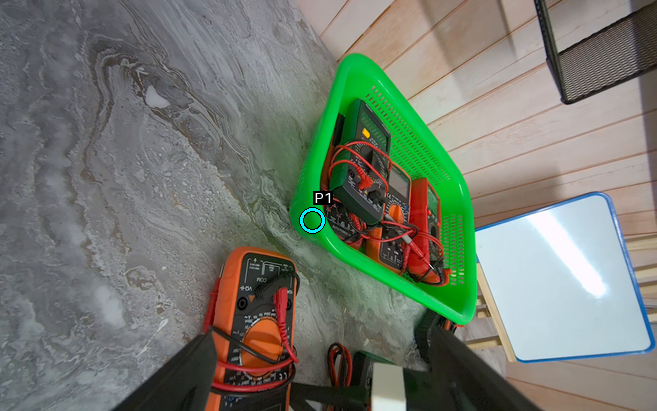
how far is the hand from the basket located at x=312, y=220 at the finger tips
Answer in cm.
11.9 cm
